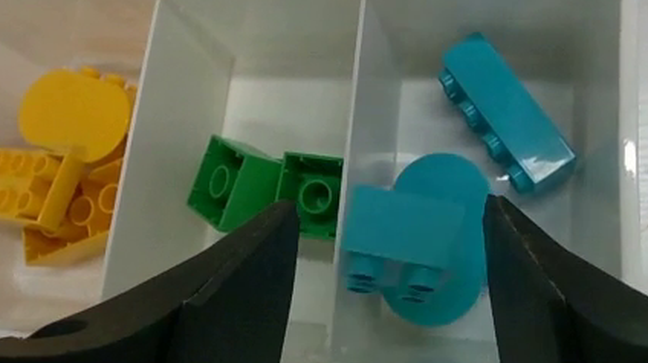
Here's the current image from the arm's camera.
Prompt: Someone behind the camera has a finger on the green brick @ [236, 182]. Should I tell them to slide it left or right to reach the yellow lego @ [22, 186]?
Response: Left.

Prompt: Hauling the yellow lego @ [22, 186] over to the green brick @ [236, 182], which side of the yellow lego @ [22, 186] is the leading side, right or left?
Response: Right.

